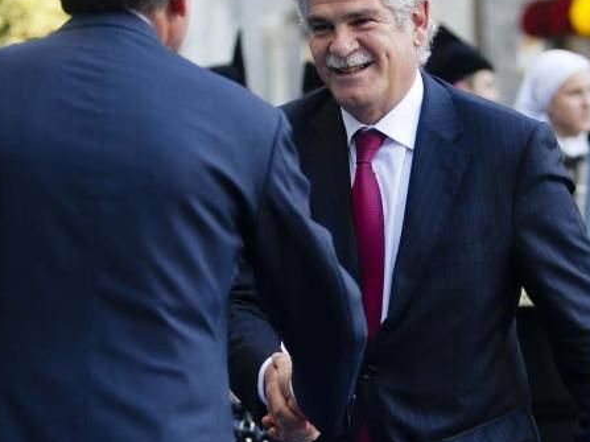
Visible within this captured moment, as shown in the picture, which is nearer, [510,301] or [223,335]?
[223,335]

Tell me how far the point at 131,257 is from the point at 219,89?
14.3 inches

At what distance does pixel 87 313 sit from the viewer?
668cm

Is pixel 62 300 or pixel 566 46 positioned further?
pixel 566 46

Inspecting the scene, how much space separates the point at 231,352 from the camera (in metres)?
8.27

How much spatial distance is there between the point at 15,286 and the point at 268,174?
47cm

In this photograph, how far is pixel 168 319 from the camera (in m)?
6.73

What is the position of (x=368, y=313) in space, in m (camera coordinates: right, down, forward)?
(0.13, 0.16, 8.17)

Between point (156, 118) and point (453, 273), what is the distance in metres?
1.40

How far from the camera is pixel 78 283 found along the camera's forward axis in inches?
263

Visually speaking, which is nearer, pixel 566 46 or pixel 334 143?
pixel 334 143

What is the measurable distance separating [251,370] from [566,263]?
1.90 feet

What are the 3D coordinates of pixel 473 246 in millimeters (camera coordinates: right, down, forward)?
(308, 43, 8110)

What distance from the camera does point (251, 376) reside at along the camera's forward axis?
816 cm

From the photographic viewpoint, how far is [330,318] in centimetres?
721

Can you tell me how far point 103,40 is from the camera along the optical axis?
688 cm

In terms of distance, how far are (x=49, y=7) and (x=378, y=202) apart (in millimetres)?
43552

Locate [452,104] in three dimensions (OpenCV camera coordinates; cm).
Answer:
(28, -21, 829)

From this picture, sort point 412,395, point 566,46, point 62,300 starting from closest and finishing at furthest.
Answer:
point 62,300, point 412,395, point 566,46

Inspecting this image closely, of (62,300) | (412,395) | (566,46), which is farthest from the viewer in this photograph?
(566,46)

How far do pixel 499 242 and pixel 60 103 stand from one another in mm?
1533

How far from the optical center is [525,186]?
815 cm

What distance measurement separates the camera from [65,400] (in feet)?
21.9
